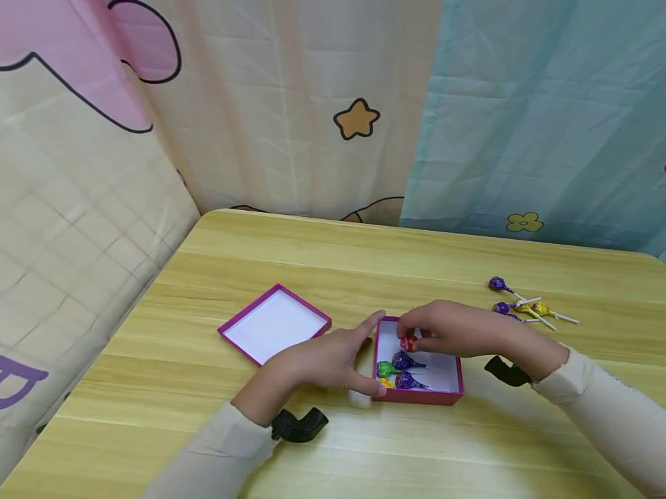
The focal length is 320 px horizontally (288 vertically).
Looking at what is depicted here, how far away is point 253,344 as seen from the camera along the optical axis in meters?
0.495

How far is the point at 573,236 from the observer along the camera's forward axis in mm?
727

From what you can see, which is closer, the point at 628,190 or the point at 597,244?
the point at 628,190

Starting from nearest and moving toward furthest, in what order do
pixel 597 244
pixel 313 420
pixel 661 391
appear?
pixel 313 420, pixel 661 391, pixel 597 244

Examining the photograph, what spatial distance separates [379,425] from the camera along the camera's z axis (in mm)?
422

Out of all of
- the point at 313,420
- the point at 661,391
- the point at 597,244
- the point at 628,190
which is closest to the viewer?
the point at 313,420

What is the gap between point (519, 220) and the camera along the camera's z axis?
705mm

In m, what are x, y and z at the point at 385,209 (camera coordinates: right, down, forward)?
(0.124, -0.104, 0.749)

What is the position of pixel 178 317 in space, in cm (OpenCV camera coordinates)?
(-24.2, 11.9, 55.2)

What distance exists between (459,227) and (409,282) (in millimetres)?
255

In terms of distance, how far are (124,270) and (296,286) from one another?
282mm

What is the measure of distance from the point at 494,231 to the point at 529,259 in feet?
0.468

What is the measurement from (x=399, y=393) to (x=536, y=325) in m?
0.277

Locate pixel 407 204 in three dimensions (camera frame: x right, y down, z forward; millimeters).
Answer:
(159, -108, 672)

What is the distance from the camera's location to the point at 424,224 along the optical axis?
71.4 cm

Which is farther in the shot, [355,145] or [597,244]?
[597,244]

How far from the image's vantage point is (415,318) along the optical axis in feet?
1.290

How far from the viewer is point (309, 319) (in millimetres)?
515

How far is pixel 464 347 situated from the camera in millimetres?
354

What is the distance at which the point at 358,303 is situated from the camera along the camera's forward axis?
1.814 feet

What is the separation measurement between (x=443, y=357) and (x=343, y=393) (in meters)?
0.163

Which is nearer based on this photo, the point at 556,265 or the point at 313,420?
the point at 313,420

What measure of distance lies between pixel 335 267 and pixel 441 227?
292mm
